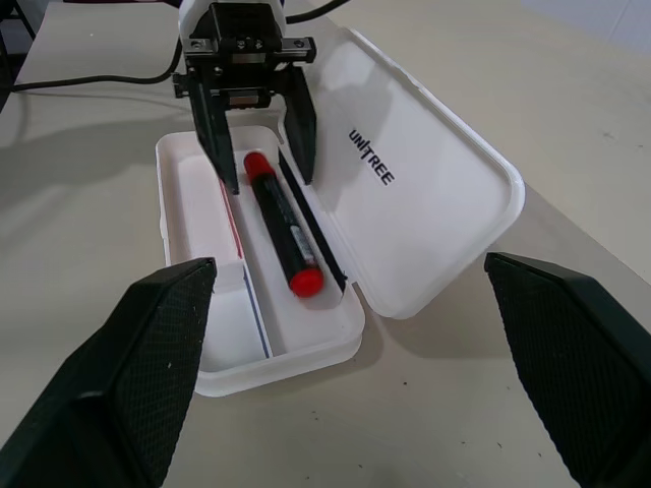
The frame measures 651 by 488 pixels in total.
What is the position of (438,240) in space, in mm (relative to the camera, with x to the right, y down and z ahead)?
(53, -1, 179)

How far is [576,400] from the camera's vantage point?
6.8 centimetres

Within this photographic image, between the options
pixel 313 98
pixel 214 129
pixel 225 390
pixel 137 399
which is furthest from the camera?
pixel 313 98

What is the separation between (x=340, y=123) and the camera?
0.253 meters

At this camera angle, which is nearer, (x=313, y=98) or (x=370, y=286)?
(x=370, y=286)

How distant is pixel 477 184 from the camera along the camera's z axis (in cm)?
17.1

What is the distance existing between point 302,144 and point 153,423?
7.90 inches

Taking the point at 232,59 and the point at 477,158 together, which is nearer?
the point at 477,158

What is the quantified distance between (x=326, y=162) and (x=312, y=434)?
15.8 centimetres

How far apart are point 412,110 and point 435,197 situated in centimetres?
5.5

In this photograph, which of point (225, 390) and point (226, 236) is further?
point (226, 236)

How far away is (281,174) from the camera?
0.954 feet

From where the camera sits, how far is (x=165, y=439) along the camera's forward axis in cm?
6.9

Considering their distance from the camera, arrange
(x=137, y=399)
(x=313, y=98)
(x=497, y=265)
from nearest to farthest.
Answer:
(x=137, y=399), (x=497, y=265), (x=313, y=98)

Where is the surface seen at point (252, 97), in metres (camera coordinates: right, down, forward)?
(-0.043, -0.094, 0.258)

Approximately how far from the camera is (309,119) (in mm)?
243

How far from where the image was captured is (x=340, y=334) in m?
0.206

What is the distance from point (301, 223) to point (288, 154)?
0.190ft

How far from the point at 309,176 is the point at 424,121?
3.01 inches

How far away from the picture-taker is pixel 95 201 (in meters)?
0.276

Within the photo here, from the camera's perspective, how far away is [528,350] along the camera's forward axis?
3.24 inches

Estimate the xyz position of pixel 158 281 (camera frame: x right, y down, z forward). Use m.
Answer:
(-0.031, 0.007, 0.077)
